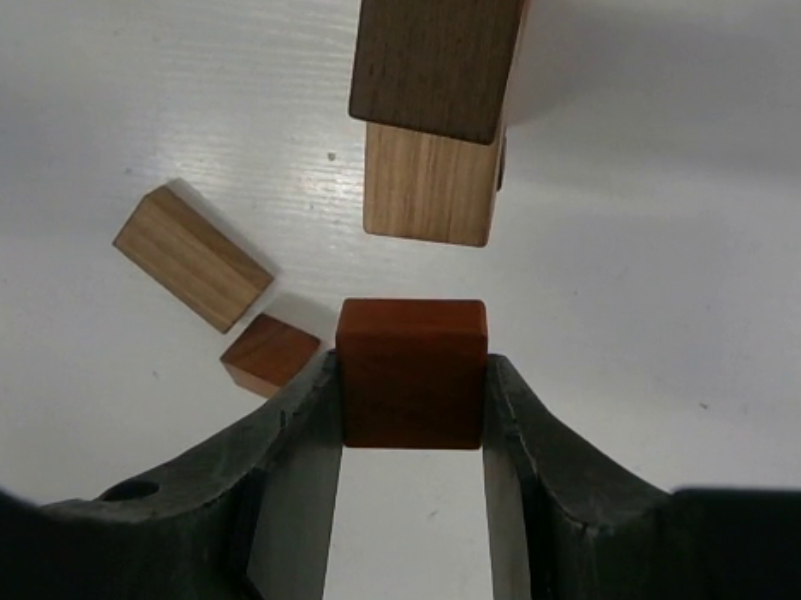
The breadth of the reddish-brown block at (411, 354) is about 2.9 cm.
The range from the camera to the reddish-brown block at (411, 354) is 13.4 cm.
